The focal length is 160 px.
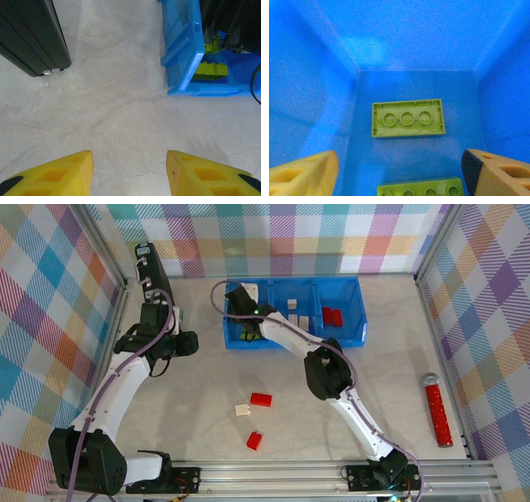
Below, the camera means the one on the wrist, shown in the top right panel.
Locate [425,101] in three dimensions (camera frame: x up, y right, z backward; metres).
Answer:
(-0.003, 0.026, -0.152)

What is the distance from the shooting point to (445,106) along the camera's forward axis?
0.16m

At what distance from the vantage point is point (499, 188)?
0.203 feet

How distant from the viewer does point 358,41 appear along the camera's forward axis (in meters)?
0.14

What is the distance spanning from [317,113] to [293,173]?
5.7 cm

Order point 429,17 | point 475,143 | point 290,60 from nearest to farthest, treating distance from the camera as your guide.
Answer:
point 290,60
point 429,17
point 475,143

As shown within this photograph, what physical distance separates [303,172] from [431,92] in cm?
12.8

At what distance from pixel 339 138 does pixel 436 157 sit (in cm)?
9.0

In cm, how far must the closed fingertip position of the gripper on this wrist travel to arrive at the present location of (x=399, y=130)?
5.7

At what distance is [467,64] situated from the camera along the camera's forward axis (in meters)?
0.16

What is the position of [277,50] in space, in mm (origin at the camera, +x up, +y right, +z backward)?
(27, -68, -90)

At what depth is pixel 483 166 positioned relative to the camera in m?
0.07

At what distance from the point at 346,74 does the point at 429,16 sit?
9.3 centimetres

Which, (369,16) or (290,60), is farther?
(369,16)

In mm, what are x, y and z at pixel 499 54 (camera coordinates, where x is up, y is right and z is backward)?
(35, 82, -129)

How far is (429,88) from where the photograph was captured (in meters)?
0.17

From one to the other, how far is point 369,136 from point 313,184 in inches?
3.48

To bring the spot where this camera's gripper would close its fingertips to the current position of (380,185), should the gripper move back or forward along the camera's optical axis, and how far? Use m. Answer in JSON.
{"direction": "forward", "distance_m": 0.030}

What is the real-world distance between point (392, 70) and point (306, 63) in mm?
88

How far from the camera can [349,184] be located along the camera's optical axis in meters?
0.14

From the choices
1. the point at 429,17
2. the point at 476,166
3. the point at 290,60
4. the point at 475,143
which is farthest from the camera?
the point at 475,143

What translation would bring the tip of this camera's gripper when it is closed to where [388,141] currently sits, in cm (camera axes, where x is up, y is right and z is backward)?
(-0.5, -1.0, -5.9)

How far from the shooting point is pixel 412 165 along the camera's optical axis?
14.2cm

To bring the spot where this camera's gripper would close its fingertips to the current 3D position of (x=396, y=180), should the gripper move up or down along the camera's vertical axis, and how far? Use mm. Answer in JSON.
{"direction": "down", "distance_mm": 36}

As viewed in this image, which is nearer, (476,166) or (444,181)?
(476,166)

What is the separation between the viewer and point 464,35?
0.434ft

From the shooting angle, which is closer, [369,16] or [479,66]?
[369,16]
